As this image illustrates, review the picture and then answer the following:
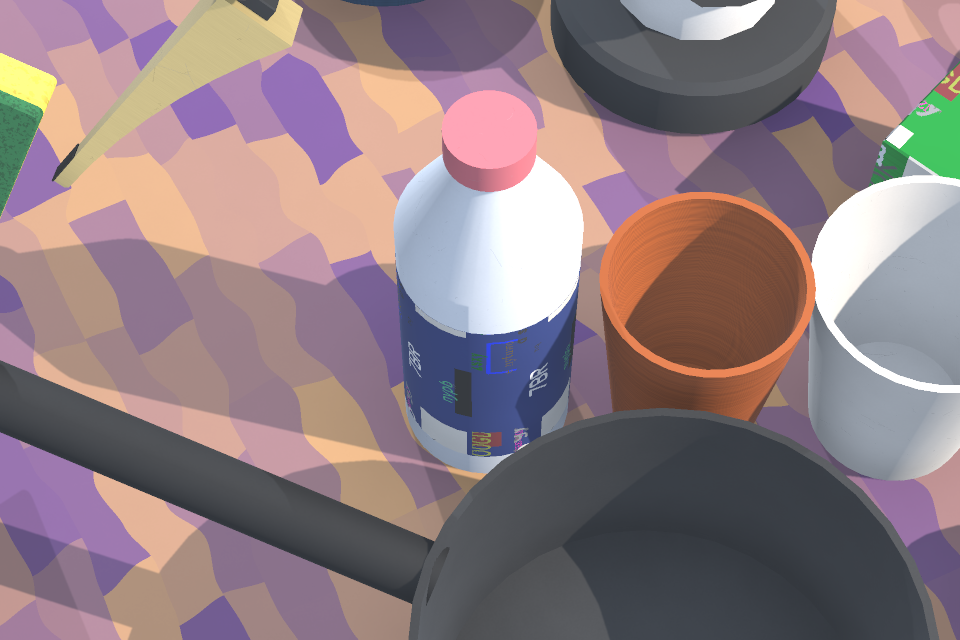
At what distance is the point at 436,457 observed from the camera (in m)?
0.769

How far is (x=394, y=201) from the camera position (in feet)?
2.715

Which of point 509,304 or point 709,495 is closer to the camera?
point 509,304

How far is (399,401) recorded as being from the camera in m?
0.781

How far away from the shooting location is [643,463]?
70.2 centimetres

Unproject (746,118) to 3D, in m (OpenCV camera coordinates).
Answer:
(0.113, -0.085, 0.836)

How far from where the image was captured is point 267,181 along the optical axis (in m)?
0.832

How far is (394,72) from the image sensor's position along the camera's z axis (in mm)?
860

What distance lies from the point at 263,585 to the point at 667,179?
0.243m

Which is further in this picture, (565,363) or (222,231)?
(222,231)

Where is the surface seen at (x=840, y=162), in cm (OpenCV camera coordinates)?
(15.2, -6.7, 83.8)

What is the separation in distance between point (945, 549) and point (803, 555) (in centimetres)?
6.9

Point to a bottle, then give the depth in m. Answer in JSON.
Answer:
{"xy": [487, 287], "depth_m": 0.650}

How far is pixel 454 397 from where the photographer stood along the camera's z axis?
0.715 metres

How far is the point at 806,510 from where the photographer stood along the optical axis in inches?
27.23

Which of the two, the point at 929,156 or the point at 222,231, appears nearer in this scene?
the point at 929,156

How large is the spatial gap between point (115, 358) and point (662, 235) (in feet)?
0.751

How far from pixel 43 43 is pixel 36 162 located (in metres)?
0.063
